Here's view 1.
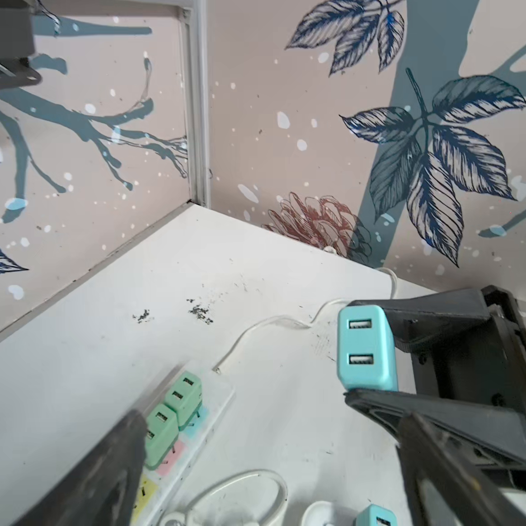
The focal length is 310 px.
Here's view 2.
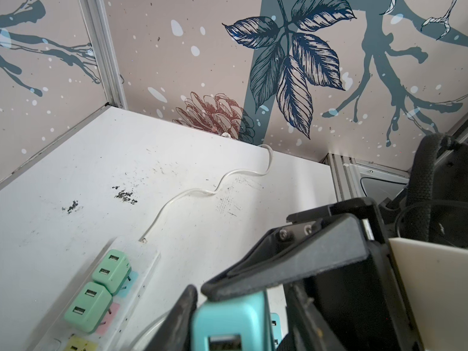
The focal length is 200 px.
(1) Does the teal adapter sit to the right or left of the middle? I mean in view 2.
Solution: Left
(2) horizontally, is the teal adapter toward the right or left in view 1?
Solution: Right
